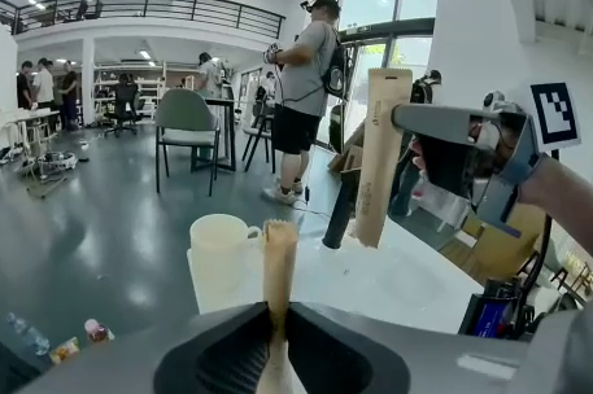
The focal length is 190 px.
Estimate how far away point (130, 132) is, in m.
3.402
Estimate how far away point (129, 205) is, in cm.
125.2
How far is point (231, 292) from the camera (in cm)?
28.4
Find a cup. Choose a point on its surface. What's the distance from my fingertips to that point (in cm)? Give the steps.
Where the fingertips would meet: pixel (289, 295), depth: about 11.0 cm
Cup: pixel (221, 239), depth: about 26.7 cm
Ahead = object depth - fingertip depth = 26.7 - 11.0 = 15.7 cm
Right of the fingertips: about -8.5 cm
Down from the fingertips: about -0.6 cm
Total distance = sqrt(ahead^2 + right^2 + down^2) = sqrt(15.7^2 + (-8.5)^2 + (-0.6)^2) = 17.9 cm
